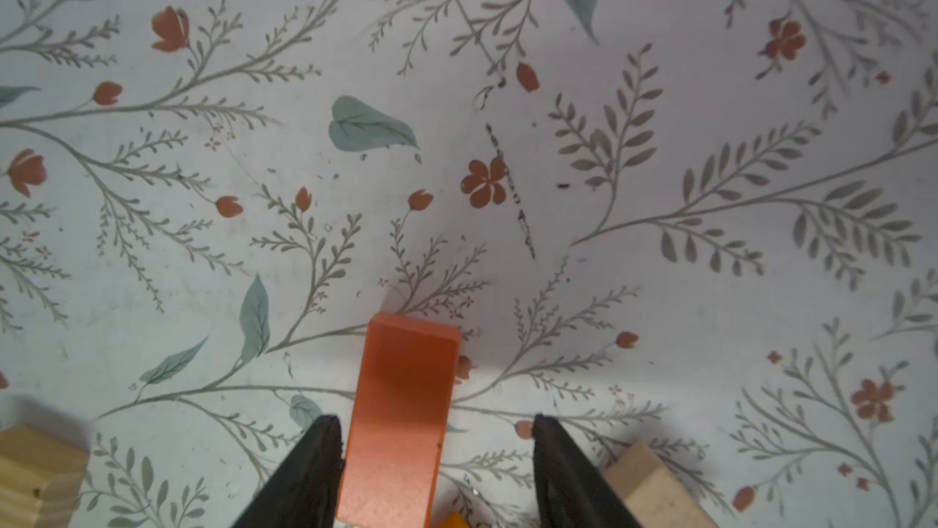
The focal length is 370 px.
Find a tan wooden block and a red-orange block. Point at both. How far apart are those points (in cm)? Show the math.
Tan wooden block: at (23, 472), depth ≈ 12.3 cm
Red-orange block: at (402, 405), depth ≈ 10.3 cm
Difference in the image plane ≈ 13.2 cm
Depth difference = 12.3 - 10.3 = 2.0 cm
Total distance = √(difference in the image plane² + depth difference²) = √(13.2² + 2.0²) = 13.4 cm
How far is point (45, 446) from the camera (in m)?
0.13
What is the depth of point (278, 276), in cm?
13.2
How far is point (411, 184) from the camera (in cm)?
13.0
